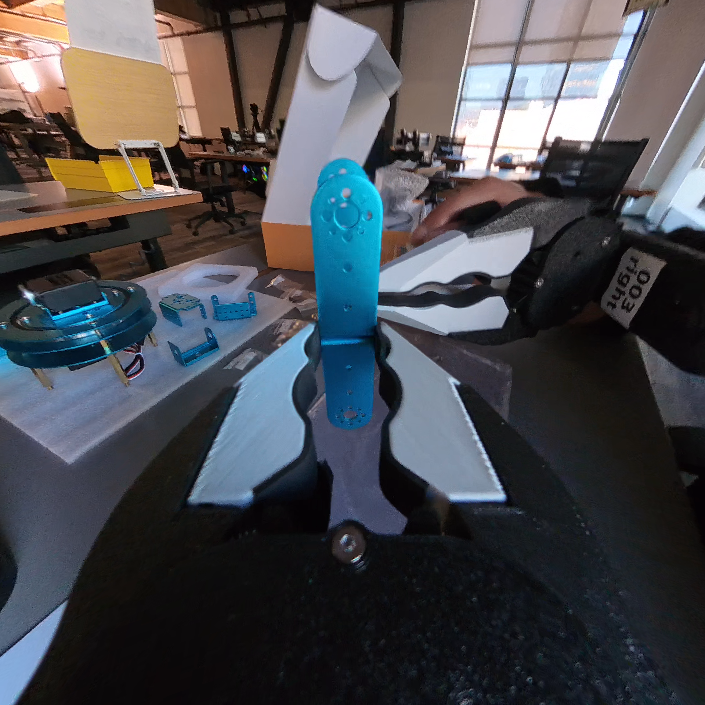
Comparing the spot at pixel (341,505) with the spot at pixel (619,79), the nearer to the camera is the spot at pixel (341,505).
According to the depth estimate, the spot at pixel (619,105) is 414 centimeters from the camera.
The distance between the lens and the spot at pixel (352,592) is 5 centimeters.
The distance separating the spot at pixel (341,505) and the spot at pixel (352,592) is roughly 19 centimeters.
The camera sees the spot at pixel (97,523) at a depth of 20 centimeters.
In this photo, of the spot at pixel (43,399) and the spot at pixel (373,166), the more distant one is the spot at pixel (373,166).
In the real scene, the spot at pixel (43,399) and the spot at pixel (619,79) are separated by 666 centimeters, point to point.
